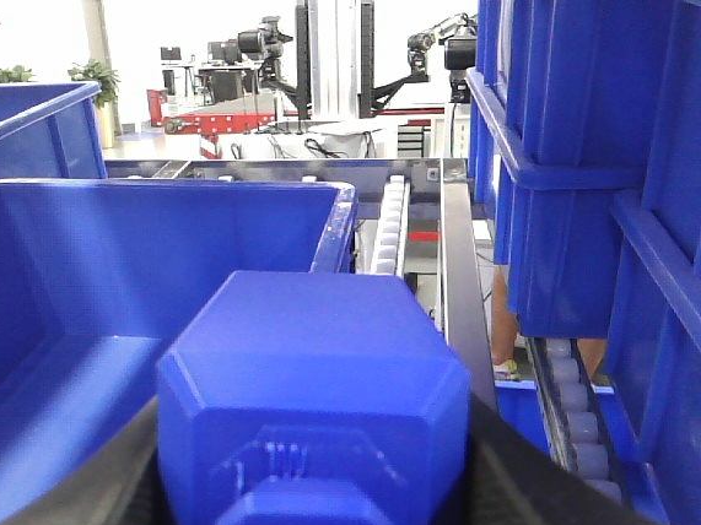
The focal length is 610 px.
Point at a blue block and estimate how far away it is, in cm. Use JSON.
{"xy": [303, 377], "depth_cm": 8.6}
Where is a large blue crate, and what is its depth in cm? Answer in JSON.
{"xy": [58, 285], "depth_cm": 61.8}
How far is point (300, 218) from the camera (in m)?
0.54
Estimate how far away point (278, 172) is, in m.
1.06
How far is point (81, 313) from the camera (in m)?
0.63
